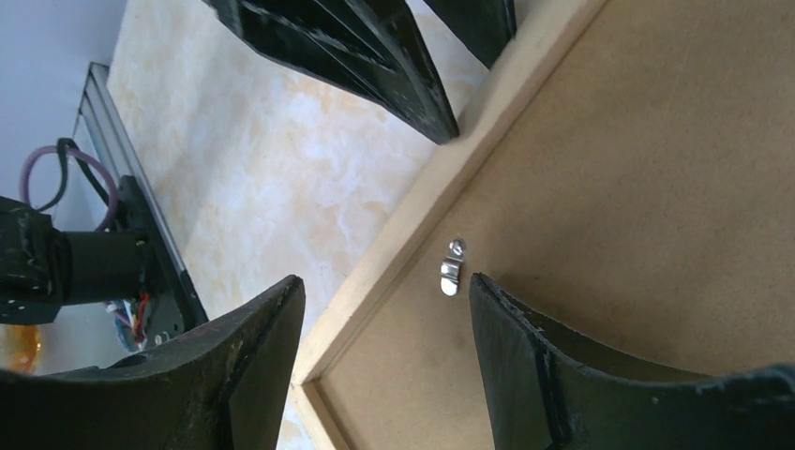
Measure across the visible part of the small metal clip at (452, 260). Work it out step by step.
Physical size ≈ 2.3 cm
Edges: (446, 294), (457, 238)
Size in the image = √((457 − 446)² + (294 − 238)²) = 57 px
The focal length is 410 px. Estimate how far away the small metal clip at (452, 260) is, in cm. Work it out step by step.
Distance = focal length × physical size ÷ size in the image = 410 × 2.3 ÷ 57 = 16.5 cm
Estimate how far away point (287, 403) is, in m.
0.249
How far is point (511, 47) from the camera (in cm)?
13.8
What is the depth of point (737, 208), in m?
0.108
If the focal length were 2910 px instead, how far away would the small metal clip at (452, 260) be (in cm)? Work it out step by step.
Distance = focal length × physical size ÷ size in the image = 2910 × 2.3 ÷ 57 = 117.4 cm
